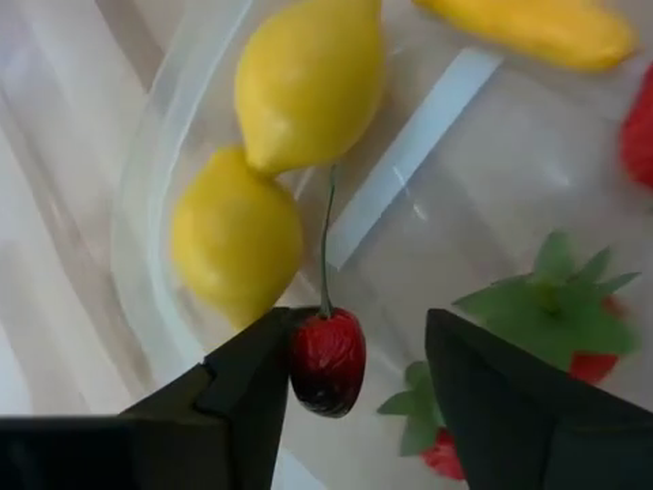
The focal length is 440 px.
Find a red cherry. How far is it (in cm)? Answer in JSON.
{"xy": [329, 349], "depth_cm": 9.6}
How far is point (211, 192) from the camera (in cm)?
14.0
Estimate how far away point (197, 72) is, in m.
0.193
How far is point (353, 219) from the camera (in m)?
0.164
